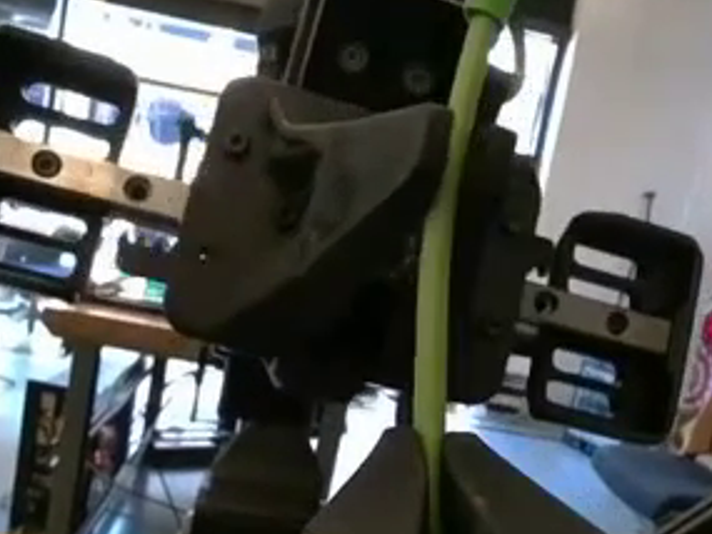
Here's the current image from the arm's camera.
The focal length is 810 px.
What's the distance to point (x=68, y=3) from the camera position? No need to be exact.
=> From where the picture was taken, point (x=68, y=3) is about 415 centimetres away.
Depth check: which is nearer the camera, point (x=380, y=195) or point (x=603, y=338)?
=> Of point (x=380, y=195) and point (x=603, y=338), the shallower in depth is point (x=380, y=195).
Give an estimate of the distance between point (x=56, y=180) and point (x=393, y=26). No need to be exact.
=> The real-world distance between point (x=56, y=180) and point (x=393, y=26) is approximately 10 centimetres.
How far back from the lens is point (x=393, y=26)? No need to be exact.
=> From the viewpoint of this photo, point (x=393, y=26) is 22 centimetres away.
